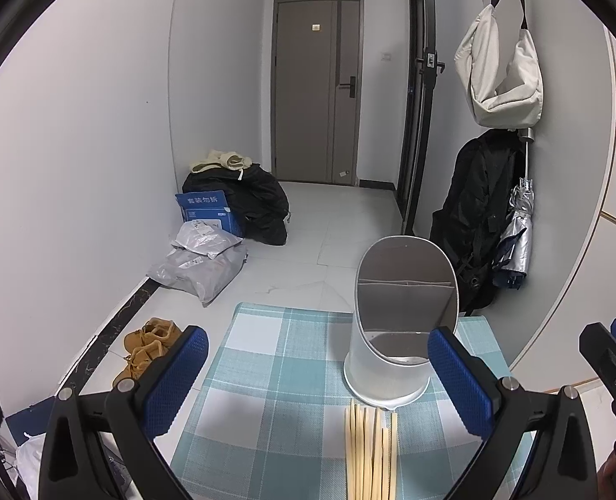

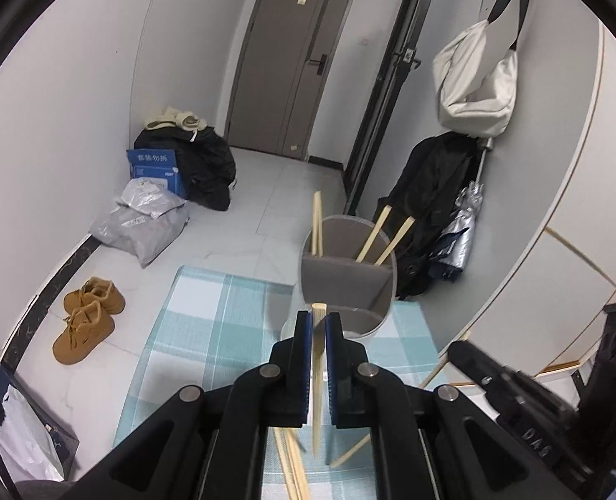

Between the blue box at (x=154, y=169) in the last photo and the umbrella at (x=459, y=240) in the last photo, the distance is 128 centimeters.
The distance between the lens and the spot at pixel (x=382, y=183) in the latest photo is 116 centimeters.
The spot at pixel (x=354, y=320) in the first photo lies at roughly 24 centimeters from the camera.
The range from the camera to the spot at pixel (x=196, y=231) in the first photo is 118 centimeters.
